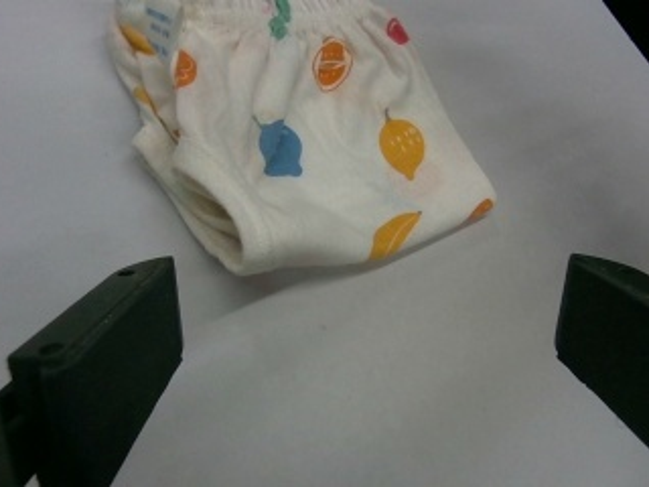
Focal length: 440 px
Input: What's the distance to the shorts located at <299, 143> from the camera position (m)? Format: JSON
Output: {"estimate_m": 0.192}
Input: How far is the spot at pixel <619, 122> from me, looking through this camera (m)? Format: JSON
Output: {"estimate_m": 0.358}
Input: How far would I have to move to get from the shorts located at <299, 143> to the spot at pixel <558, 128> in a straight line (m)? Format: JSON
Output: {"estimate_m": 0.219}
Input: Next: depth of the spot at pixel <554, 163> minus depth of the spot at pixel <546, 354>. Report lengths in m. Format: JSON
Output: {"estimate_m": 0.074}
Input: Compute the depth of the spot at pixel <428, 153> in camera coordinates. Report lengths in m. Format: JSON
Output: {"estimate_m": 0.226}
